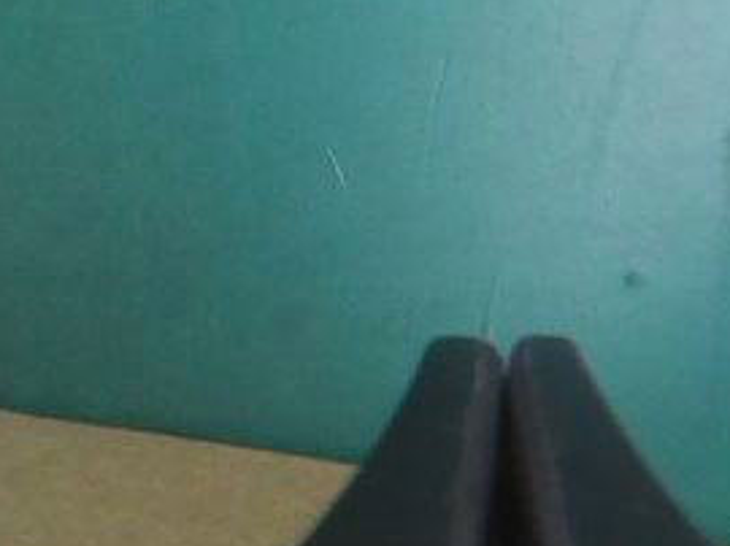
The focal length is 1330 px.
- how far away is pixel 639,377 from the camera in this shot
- 30.4cm
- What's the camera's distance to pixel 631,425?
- 30.5cm
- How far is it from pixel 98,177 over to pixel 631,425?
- 14.7cm
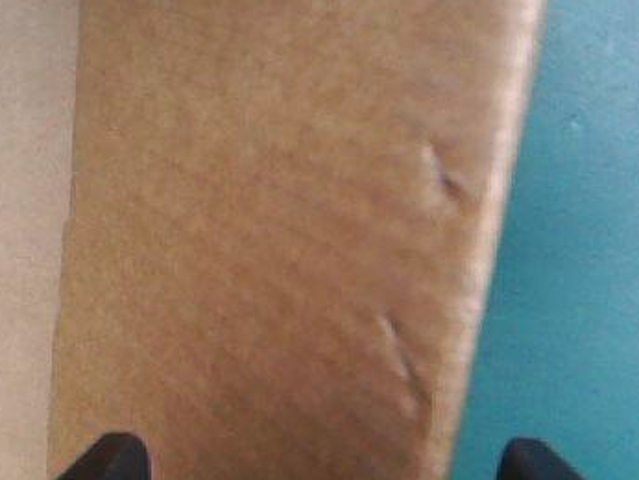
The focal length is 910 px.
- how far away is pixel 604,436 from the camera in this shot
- 20.2cm
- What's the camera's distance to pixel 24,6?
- 19.7cm
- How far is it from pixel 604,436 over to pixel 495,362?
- 2.9cm
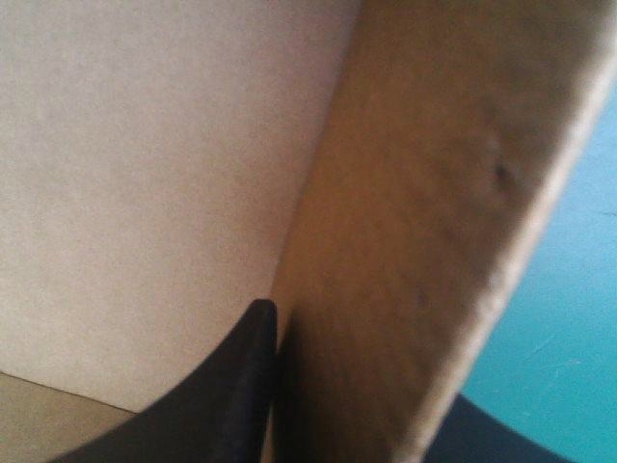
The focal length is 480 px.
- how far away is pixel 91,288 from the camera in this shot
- 16.8cm
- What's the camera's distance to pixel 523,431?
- 18.1cm
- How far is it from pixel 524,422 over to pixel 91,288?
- 16.6cm
